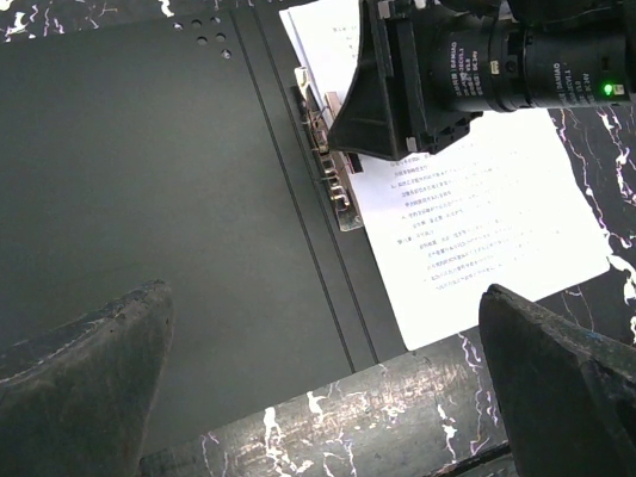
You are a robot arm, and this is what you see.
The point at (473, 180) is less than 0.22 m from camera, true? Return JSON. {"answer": false}
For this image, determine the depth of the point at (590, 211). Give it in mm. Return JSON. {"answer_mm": 459}
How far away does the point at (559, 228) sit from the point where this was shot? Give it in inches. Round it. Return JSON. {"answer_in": 18}
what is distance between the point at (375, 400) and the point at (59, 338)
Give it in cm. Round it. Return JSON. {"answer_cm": 31}
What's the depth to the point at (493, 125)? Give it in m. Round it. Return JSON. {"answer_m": 0.45}
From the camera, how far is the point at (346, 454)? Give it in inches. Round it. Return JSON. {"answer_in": 15}
